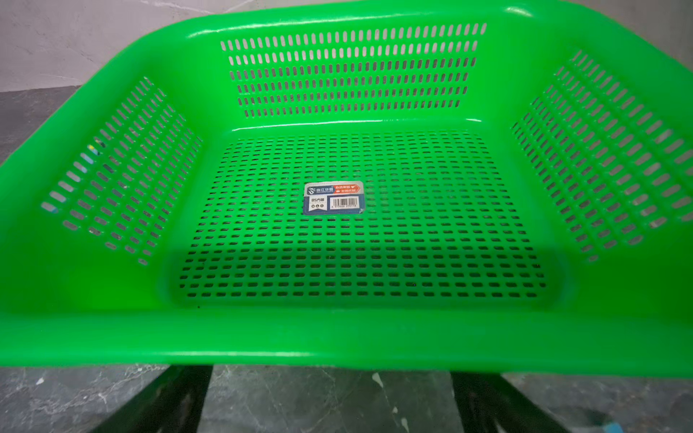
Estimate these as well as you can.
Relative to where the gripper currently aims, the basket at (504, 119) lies 0.156 m to the right and 0.063 m up.
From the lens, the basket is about 0.224 m away.
